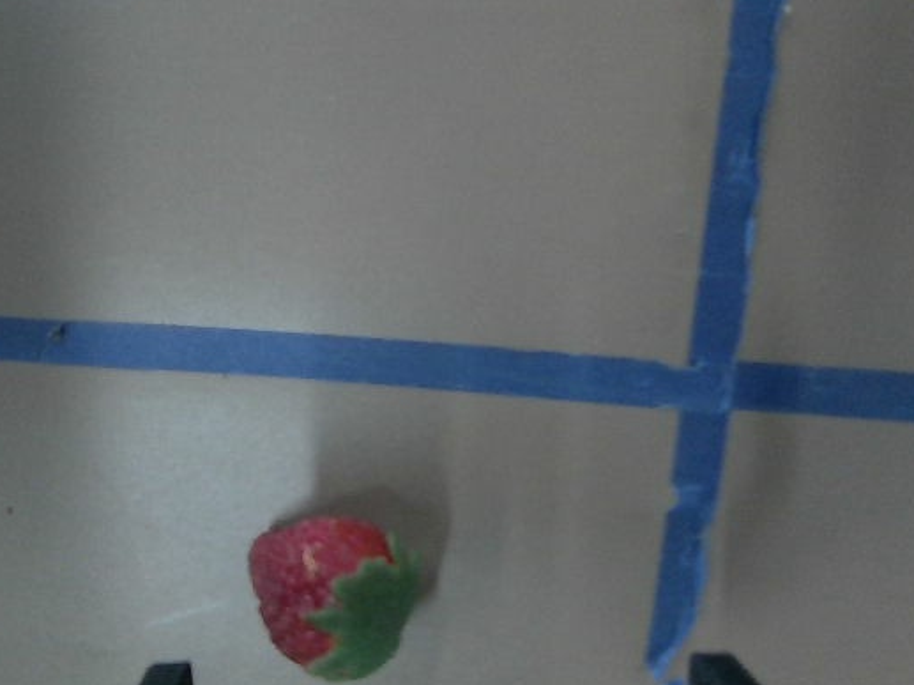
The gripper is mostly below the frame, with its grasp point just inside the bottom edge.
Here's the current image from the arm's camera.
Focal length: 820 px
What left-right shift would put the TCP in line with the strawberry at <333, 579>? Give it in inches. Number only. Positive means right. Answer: -0.8
